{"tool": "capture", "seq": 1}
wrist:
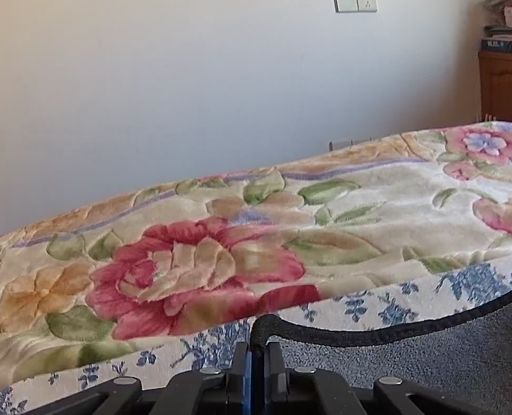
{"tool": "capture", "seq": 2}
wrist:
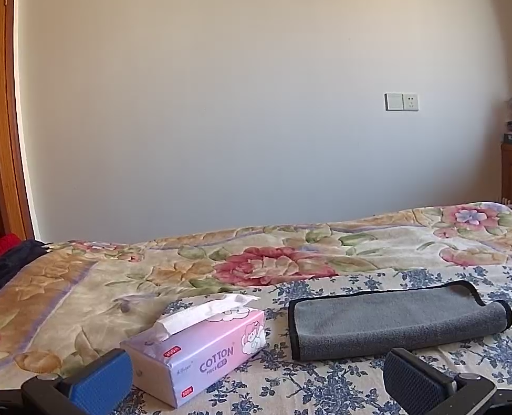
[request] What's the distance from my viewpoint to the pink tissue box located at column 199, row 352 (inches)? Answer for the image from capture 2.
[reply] ~14.8 in.
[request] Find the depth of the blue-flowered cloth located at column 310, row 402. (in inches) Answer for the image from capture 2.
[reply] ~13.7 in.
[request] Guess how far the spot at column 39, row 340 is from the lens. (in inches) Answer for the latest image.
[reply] ~21.2 in.
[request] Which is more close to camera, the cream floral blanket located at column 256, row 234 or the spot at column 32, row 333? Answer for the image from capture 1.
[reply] The spot at column 32, row 333.
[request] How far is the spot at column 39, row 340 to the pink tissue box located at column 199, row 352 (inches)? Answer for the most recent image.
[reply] ~13.5 in.
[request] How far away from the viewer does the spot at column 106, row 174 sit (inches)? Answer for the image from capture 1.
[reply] ~54.9 in.
